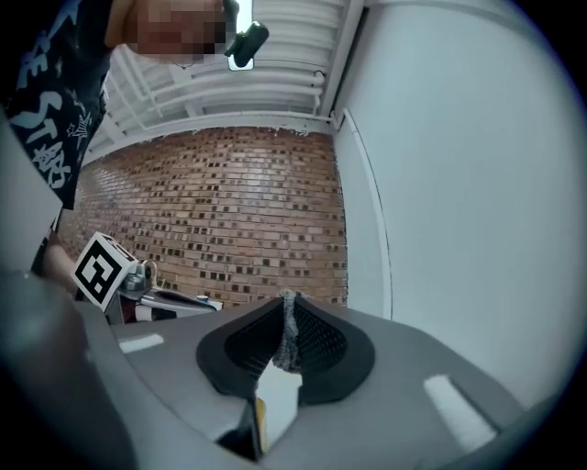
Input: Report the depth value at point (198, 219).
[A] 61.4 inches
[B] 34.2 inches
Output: [B] 34.2 inches
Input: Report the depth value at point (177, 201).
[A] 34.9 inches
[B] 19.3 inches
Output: [A] 34.9 inches
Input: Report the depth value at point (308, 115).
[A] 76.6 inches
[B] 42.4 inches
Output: [B] 42.4 inches
